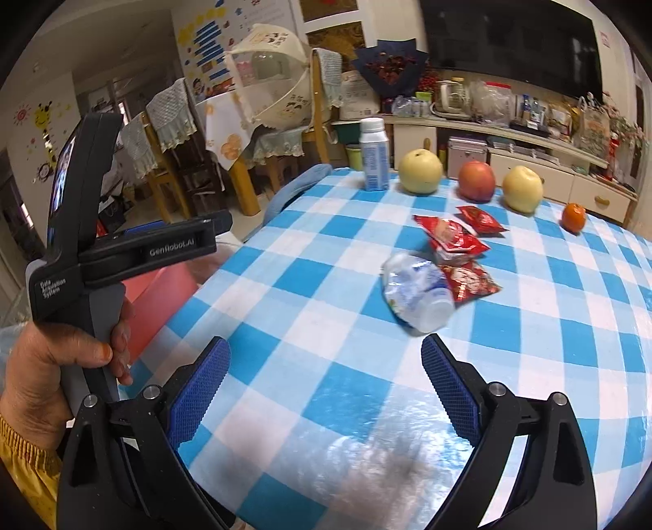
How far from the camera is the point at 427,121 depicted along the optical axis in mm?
1079

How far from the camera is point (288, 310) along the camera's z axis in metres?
0.262

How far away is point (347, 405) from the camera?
17.6 centimetres

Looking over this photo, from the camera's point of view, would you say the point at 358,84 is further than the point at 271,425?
Yes

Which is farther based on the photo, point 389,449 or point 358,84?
point 358,84

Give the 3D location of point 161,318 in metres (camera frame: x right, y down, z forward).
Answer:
(-0.213, 0.061, 0.266)

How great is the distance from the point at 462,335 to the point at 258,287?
231mm

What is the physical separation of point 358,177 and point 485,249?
332mm

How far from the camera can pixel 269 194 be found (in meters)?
1.645

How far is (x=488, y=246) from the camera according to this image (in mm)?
263

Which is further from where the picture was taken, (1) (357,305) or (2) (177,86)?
(2) (177,86)

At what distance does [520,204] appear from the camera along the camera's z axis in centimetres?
31.7

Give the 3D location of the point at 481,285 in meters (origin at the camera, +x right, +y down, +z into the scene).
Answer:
(0.155, 0.016, 0.219)

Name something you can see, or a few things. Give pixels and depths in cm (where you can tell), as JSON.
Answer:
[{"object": "upright white bottle", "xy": [375, 155], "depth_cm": 40.0}, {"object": "red wrappers", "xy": [457, 241], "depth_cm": 25.6}, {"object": "crumpled clear plastic bottle", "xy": [416, 290]}, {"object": "small orange", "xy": [573, 216]}, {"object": "bench", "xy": [285, 294], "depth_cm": 28.0}]

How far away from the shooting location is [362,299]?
0.257 meters

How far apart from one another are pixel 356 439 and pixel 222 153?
1.402 meters

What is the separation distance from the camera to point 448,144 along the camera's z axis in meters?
1.091

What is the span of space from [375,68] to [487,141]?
73.5cm
